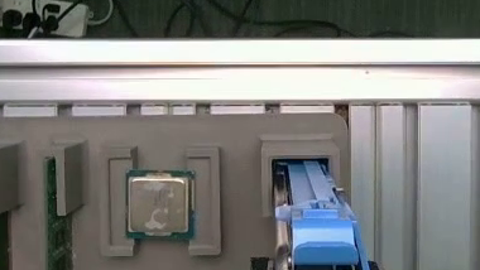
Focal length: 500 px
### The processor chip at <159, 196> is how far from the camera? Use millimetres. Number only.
268

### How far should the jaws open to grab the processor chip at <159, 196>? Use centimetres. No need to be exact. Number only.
3

